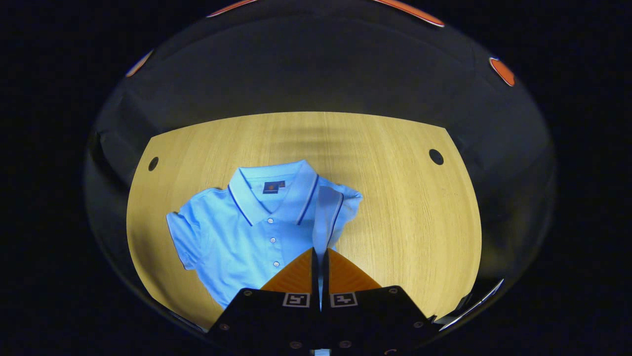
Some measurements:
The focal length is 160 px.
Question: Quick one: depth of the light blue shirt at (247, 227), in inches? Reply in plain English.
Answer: The light blue shirt at (247, 227) sits 9.8 inches from the camera.

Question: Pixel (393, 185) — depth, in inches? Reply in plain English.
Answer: The distance between the lens and pixel (393, 185) is 12.1 inches.

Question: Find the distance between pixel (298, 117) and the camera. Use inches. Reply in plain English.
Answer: The distance between the lens and pixel (298, 117) is 15.0 inches.

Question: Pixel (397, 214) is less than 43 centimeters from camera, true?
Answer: yep

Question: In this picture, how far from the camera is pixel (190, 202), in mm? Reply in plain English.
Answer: From where the picture was taken, pixel (190, 202) is about 253 millimeters away.

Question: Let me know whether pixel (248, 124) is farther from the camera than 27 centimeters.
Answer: yep

